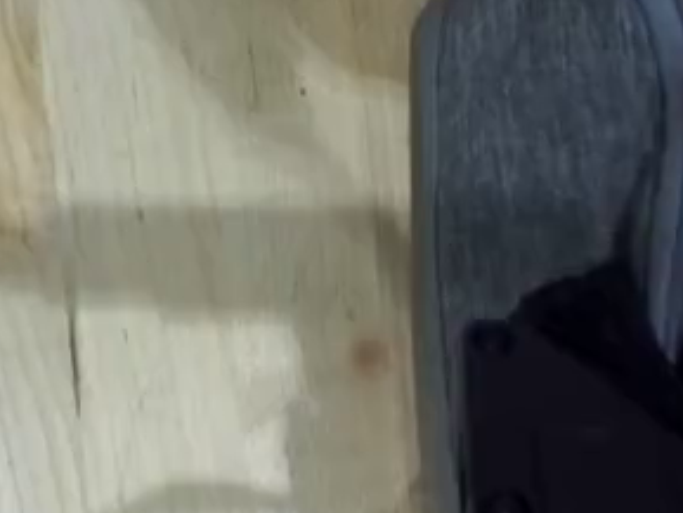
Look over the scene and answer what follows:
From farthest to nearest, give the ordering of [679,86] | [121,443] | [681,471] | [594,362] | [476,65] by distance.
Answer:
1. [121,443]
2. [476,65]
3. [679,86]
4. [594,362]
5. [681,471]

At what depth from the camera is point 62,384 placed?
0.26 metres

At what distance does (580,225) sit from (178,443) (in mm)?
136

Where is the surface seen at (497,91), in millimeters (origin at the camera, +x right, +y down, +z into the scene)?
(37, -40, 202)

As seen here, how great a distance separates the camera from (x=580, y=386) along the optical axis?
0.15 m

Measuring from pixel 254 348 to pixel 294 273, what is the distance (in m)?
0.03

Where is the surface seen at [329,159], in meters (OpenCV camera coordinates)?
(-0.003, -0.030, 0.270)

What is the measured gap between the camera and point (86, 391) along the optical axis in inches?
10.22

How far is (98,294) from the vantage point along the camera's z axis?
26.2 cm

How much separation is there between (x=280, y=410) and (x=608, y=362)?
0.13 meters

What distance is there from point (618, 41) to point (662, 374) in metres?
0.08

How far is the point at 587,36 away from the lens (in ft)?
0.61

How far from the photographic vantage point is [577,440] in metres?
0.13

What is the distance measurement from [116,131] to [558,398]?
0.567ft

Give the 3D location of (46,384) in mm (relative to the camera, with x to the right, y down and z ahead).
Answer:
(-83, 36, 259)

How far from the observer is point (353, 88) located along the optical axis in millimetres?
272

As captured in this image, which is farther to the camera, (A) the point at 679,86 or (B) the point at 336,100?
(B) the point at 336,100

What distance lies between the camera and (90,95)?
0.27 m

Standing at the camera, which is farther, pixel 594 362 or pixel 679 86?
pixel 679 86

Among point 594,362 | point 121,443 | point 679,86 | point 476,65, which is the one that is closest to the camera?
point 594,362

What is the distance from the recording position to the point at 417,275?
25.8 centimetres

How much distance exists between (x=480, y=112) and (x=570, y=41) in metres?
0.03

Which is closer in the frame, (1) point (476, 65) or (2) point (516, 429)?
(2) point (516, 429)
